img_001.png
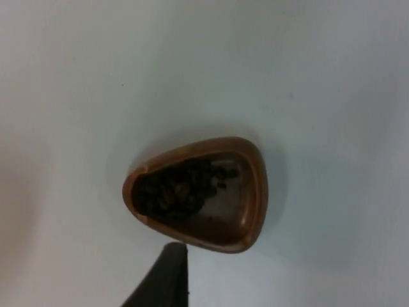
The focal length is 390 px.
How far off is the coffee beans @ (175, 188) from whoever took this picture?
26.4 centimetres
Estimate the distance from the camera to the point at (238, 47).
26.9 centimetres
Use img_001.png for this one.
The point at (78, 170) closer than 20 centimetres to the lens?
no
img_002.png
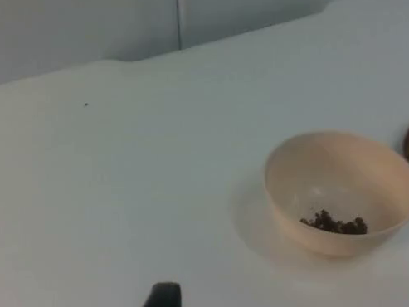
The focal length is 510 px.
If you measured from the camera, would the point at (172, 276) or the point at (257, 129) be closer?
the point at (172, 276)
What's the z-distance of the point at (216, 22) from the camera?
83.7 centimetres
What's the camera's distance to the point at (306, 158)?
55.5 centimetres
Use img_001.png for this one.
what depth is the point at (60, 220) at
27.8 centimetres
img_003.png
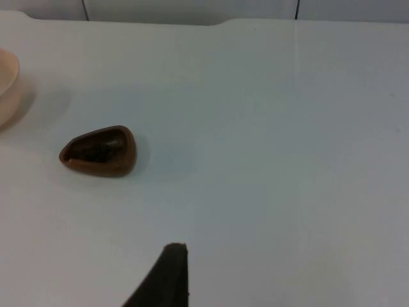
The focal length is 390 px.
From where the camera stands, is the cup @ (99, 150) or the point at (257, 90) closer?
the cup @ (99, 150)
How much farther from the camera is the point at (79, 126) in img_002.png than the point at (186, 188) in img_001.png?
40.1 centimetres
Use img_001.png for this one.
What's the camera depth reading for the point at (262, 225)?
26.0 centimetres
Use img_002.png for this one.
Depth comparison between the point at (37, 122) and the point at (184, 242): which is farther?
the point at (37, 122)
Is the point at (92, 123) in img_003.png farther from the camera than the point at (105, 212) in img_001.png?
yes
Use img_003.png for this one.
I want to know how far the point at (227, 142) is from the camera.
52.5 centimetres
